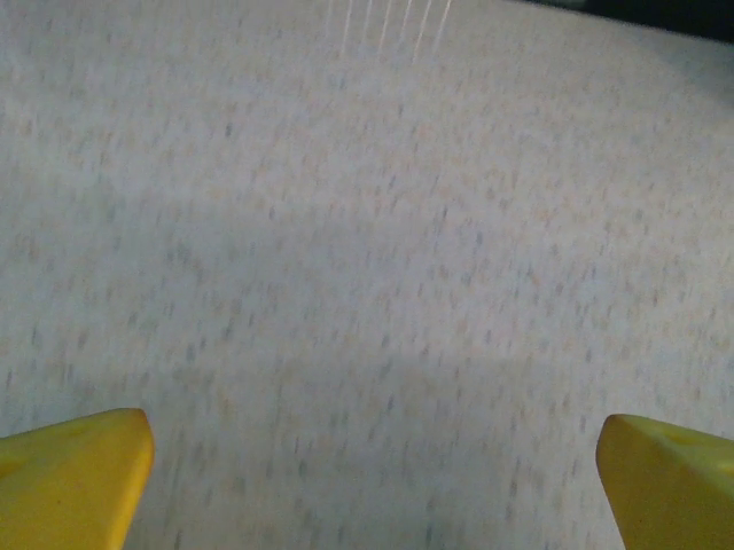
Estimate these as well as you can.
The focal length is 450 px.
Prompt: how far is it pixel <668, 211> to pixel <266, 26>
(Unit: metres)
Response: 0.26

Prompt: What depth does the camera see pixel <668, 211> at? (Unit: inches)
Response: 9

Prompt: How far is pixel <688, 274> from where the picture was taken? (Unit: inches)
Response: 8

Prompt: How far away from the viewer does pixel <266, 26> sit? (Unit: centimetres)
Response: 28

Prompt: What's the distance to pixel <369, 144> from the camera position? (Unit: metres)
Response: 0.22

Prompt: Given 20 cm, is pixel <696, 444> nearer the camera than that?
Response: Yes.

